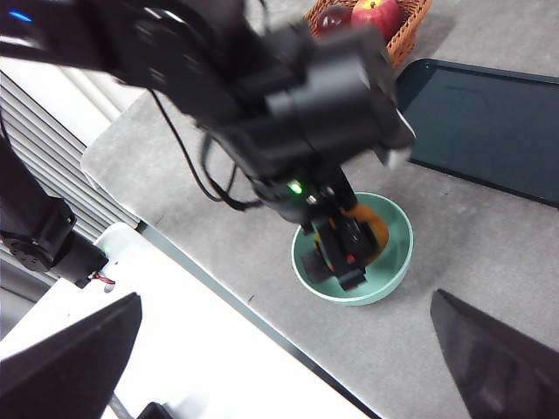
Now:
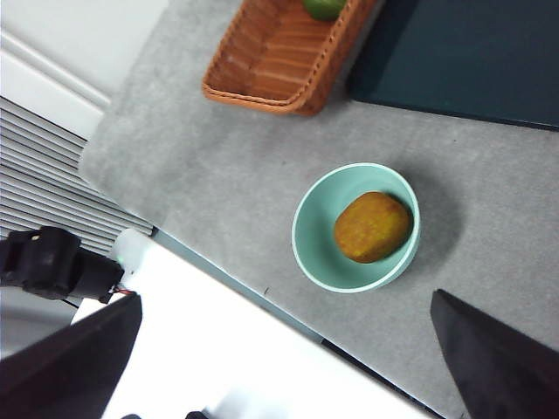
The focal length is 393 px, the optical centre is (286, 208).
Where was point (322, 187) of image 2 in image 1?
hidden
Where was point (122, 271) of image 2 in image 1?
[106, 260]
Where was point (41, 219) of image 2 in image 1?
hidden
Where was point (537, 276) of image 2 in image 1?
[505, 317]
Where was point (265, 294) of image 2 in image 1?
[249, 301]
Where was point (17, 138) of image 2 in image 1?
[16, 124]
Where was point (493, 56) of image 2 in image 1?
[488, 132]
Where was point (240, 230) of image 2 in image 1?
[235, 240]
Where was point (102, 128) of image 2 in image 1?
[114, 129]
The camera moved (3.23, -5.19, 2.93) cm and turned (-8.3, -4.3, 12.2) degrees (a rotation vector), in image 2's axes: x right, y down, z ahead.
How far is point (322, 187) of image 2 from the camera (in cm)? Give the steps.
In image 1: hidden, so can't triangulate
Estimated depth: about 39.0 cm
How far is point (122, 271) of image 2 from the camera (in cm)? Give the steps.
In image 1: (106, 260)
Lens distortion: small
With the camera's turn undone = (106, 260) rotated by (8.3, 4.3, -12.2) degrees = (151, 235)
Parallax in y = 235 - 271 = -36 px
Pixels from centre = 235 - 208 = 27 px
Depth = (focal length * move down - pixels from centre * move ahead) / parallax = (393 * (-5.19) - 27 * 2.93) / (-36) = (-2039.67 - 79.11) / (-36) = -2118.78 / (-36) = 58.9 cm
